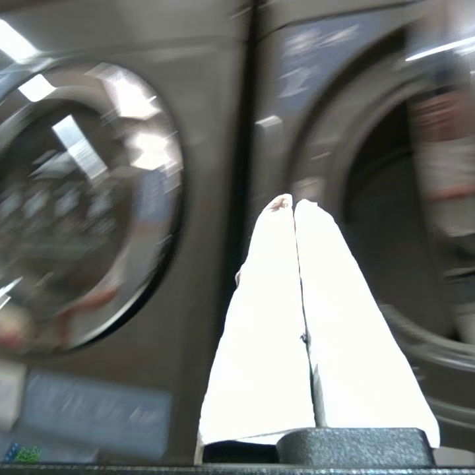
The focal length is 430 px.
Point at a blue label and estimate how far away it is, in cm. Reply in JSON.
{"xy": [111, 416], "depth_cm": 71.6}
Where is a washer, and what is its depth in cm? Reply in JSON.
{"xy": [70, 312], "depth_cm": 80.4}
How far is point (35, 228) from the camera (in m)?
0.871
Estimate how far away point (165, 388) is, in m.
0.693
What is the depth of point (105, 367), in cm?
73.7
